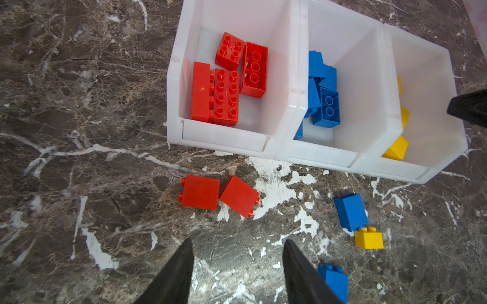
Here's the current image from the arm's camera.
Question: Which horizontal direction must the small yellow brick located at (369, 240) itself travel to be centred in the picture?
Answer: left

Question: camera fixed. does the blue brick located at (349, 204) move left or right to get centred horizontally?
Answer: left

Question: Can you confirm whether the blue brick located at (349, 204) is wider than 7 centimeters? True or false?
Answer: False.

